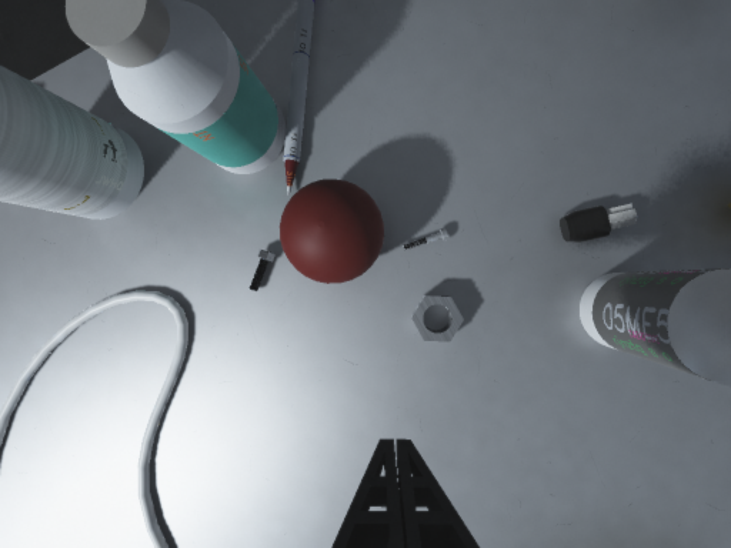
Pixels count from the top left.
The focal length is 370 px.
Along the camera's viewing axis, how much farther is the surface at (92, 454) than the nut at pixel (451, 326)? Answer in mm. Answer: About 36 millimetres
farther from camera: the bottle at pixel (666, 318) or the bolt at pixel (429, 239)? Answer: The bolt
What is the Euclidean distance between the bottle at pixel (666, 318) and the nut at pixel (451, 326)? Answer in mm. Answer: About 96 millimetres
